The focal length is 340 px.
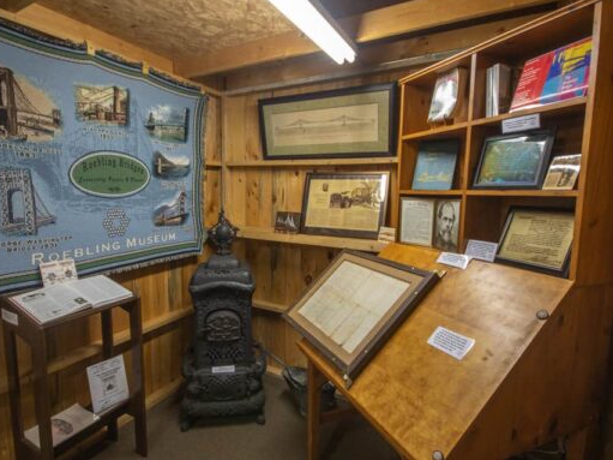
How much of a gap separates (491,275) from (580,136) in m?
0.65

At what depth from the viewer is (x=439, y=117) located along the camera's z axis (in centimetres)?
163

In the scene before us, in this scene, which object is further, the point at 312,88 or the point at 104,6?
the point at 312,88

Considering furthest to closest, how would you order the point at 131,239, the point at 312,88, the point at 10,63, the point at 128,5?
the point at 312,88 > the point at 131,239 > the point at 128,5 > the point at 10,63

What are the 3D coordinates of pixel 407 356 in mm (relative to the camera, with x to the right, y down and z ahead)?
(355, 448, 1216)

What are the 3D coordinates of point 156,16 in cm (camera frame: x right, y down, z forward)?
(-81, -115, 178)

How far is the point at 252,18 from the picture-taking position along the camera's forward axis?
73.3 inches

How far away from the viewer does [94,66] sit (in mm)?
1706

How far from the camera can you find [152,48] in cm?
219

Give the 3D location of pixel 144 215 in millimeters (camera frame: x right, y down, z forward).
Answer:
(-1013, -89, 2046)

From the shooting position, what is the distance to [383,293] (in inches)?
58.0

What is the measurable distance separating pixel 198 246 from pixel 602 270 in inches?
86.8

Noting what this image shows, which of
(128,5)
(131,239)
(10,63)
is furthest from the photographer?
(131,239)

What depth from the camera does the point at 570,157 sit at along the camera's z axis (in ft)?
3.95

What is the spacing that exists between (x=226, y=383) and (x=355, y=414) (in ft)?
2.73

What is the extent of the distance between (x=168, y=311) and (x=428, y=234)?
183cm

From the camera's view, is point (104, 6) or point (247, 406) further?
point (247, 406)

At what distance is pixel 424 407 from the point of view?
1.03 metres

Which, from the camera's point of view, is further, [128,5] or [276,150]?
[276,150]

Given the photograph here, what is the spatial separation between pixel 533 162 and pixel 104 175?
2.03 meters

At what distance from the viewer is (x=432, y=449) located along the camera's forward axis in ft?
3.04

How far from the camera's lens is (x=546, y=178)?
1.26 m

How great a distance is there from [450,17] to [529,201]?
3.07ft
